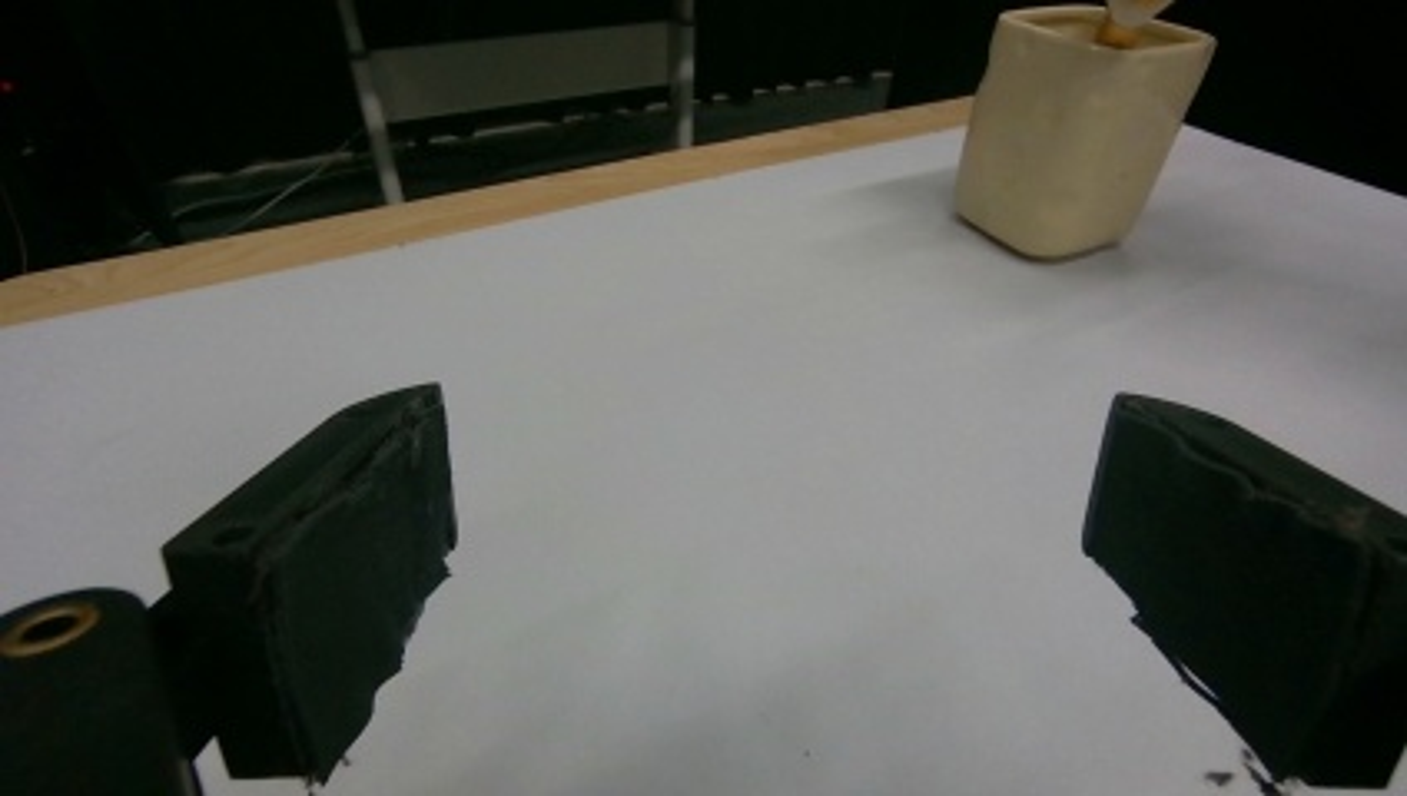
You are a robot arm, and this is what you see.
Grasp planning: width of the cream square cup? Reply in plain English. 10.1 centimeters
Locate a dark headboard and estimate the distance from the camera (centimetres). There isn't a dark headboard in this view.
